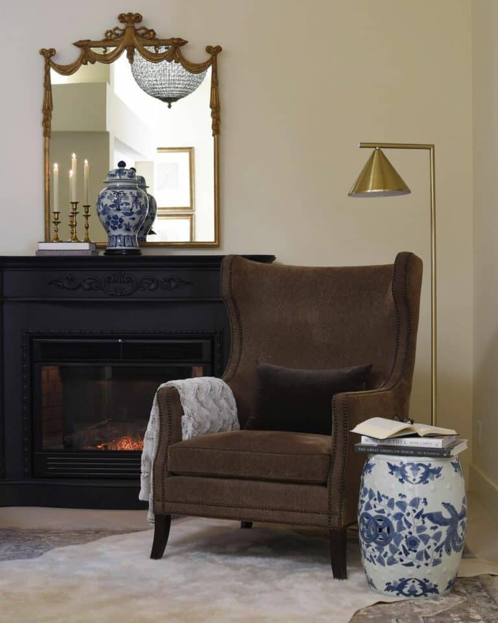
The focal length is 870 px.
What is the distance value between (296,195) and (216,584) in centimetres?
223

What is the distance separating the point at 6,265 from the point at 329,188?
165cm

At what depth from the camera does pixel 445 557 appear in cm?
271

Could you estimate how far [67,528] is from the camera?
3691 mm

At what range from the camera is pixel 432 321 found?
3.81 m

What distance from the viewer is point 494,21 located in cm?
394

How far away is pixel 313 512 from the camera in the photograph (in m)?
2.93

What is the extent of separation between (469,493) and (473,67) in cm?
213

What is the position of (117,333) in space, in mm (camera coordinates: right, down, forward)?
(-630, 104, 4180)

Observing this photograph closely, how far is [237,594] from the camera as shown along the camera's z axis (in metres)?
2.75

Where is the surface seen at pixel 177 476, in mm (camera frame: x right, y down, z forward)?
(-258, 592, 3139)

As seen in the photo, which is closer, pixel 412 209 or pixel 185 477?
pixel 185 477

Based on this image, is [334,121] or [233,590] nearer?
[233,590]

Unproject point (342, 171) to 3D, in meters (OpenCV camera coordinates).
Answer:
(0.48, -0.72, 4.45)

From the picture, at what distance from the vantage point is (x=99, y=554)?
3225mm

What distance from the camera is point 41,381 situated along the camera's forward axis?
13.9 feet

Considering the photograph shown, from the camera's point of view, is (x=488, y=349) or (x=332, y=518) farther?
(x=488, y=349)

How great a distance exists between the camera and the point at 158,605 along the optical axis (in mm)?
2652

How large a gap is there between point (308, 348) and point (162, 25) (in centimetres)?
197

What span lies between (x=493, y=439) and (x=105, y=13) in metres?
2.88

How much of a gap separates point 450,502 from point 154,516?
109 cm
